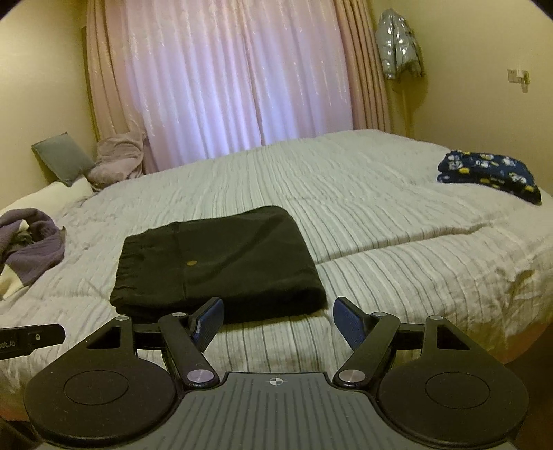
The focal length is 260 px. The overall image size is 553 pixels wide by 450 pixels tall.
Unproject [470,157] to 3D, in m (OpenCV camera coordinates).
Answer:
(0.576, -0.254, 0.574)

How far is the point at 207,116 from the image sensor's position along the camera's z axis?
1817mm

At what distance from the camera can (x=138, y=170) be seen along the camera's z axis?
1.717 m

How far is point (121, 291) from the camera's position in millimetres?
287

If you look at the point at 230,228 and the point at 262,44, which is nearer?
the point at 230,228

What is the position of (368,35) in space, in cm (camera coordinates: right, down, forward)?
(79.9, -177.5, 156.8)

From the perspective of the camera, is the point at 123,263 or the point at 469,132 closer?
the point at 123,263

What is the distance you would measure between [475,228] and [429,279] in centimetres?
21.1

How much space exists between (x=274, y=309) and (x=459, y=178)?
2.009ft

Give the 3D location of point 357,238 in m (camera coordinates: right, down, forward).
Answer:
(0.135, -0.008, 0.408)

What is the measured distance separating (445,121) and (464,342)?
2.231 meters

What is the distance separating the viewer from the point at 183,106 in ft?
5.734

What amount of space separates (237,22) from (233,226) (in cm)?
206.0

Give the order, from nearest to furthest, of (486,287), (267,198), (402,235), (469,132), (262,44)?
(486,287) < (402,235) < (267,198) < (469,132) < (262,44)

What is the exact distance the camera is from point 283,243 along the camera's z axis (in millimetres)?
357

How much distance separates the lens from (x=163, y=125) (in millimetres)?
1785

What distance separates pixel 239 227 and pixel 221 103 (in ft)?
5.892

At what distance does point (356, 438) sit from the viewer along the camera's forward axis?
0.038 meters

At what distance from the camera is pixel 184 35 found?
4.837 feet

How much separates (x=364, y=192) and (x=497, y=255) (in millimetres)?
369

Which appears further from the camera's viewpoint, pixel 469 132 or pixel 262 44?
pixel 262 44

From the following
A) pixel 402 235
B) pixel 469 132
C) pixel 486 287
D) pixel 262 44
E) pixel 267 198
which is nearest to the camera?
pixel 486 287

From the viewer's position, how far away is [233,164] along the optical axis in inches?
46.41
